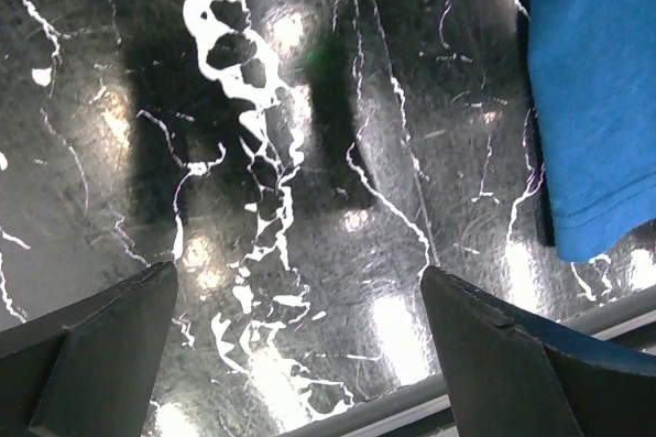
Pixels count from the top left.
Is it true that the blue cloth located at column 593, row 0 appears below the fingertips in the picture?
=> No.
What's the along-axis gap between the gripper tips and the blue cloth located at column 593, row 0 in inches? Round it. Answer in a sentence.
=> Depth-wise, along the approach, the blue cloth located at column 593, row 0 lies in front of the fingers by 3 inches.
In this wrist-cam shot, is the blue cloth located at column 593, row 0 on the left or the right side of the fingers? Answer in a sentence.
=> To reach the blue cloth located at column 593, row 0, the hand has to go right.
